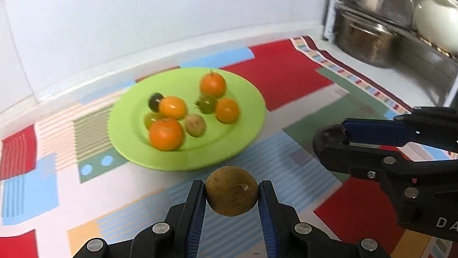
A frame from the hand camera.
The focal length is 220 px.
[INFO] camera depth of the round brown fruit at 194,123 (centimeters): 26.0
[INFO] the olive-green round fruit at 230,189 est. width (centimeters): 2.6
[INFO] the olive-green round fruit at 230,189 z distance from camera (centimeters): 10.7
